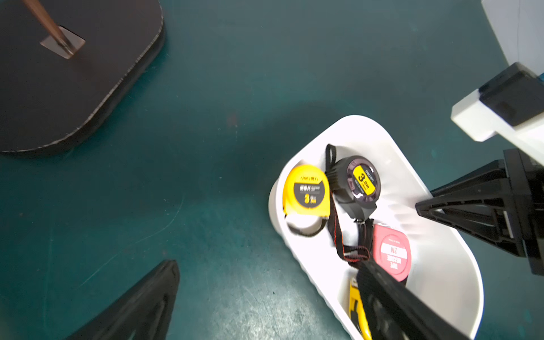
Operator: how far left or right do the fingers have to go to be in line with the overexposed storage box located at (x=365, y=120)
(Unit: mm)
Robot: right by 101 mm
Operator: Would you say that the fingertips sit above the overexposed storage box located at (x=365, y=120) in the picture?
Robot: no
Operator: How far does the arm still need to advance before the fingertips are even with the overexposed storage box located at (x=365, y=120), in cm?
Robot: about 13.7 cm
